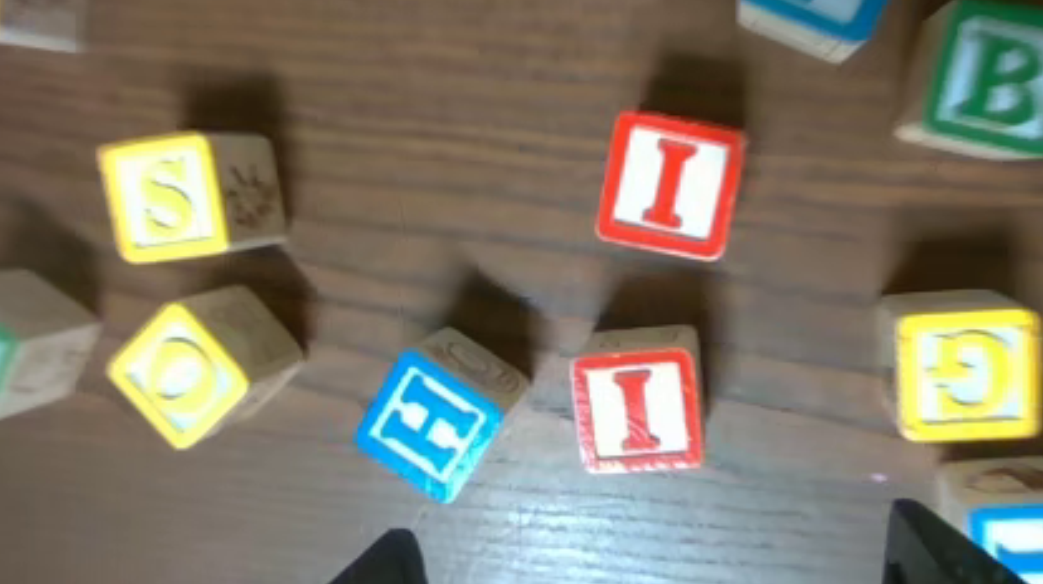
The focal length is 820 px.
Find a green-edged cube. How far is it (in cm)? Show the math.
Location: (1001, 54)
Opposite edges: (979, 155), (1013, 5)
Size in the image = √((1013 − 979)² + (155 − 5)²) = 154 px
Actual size ≈ 3.2 cm
Depth = focal length × actual size / size in the image = 820 × 3.2 / 154 = 17.0 cm
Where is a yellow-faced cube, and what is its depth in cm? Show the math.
Location: (190, 182)
Opposite edges: (184, 135), (202, 254)
Size in the image = √((202 − 184)² + (254 − 135)²) = 120 px
Actual size ≈ 3.0 cm
Depth = focal length × actual size / size in the image = 820 × 3.0 / 120 = 20.5 cm
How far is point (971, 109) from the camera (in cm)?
17.9
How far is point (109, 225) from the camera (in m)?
0.242
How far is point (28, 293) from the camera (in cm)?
23.6
